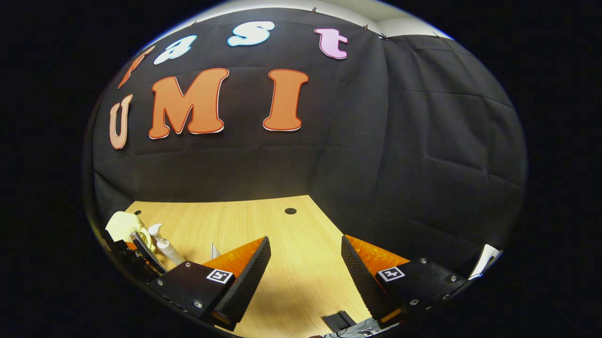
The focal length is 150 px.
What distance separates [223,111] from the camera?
0.468 meters

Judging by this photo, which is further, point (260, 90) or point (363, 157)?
point (363, 157)

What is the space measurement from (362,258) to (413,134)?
2.166ft

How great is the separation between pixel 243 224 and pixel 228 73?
660mm

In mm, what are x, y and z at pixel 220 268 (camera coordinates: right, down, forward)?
(-58, 78, 76)

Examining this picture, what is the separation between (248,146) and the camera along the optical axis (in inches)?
22.58

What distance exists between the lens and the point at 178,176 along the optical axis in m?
0.504

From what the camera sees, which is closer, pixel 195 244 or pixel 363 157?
pixel 195 244

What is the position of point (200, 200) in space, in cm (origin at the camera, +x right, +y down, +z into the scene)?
(-48.3, 14.9, 59.6)

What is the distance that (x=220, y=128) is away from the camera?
49.4cm

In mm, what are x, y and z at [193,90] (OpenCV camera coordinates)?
(-409, -354, 372)

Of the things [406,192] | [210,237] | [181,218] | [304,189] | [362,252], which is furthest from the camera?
[304,189]

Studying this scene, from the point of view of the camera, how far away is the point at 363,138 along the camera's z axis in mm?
656

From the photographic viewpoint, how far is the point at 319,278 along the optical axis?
29.9 centimetres

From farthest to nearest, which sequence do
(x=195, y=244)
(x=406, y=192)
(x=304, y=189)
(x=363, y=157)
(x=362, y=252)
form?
1. (x=304, y=189)
2. (x=363, y=157)
3. (x=406, y=192)
4. (x=195, y=244)
5. (x=362, y=252)

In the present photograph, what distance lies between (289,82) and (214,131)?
0.371 meters

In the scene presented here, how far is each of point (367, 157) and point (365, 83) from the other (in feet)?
1.413

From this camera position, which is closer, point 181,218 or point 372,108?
point 181,218

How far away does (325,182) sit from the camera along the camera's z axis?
0.806 m

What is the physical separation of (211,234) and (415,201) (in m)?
0.842

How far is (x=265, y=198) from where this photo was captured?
72.0cm

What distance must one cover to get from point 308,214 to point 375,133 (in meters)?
0.522

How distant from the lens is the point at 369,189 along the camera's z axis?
0.704m
